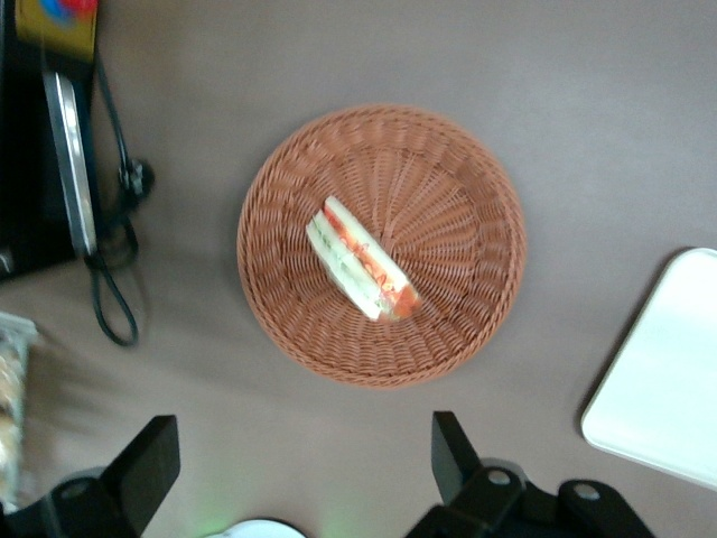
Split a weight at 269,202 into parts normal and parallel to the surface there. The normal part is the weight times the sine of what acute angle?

28°

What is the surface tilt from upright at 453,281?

82°

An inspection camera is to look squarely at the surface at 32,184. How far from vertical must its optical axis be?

88°

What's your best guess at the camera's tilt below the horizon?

75°

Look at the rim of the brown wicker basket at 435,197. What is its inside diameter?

28 cm

